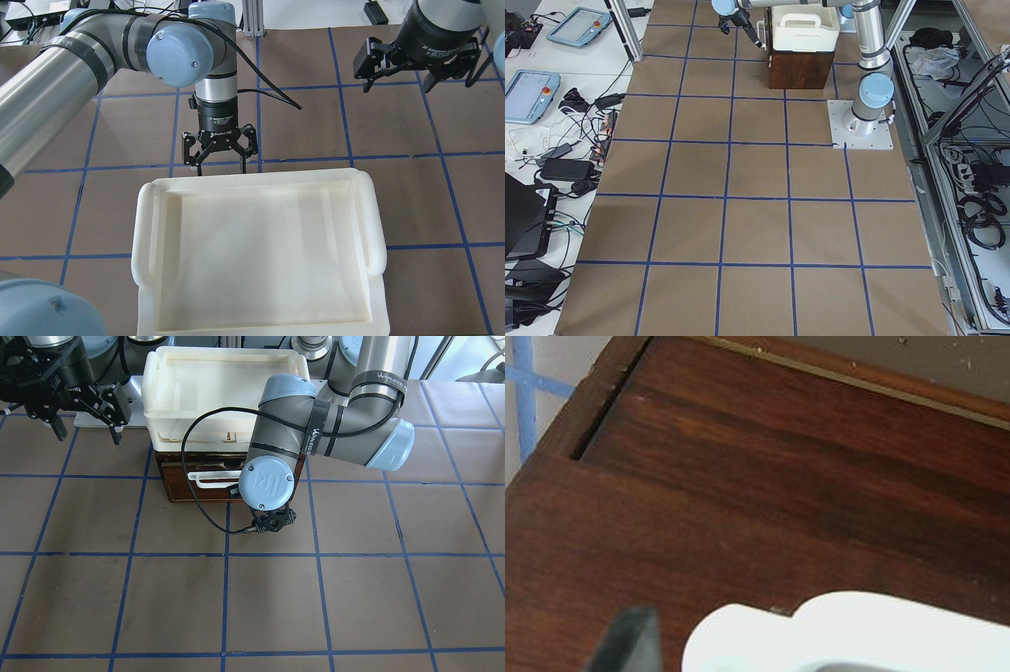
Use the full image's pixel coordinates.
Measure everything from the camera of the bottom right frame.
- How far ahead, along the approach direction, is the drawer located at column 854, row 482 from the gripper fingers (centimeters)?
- 10.3 cm
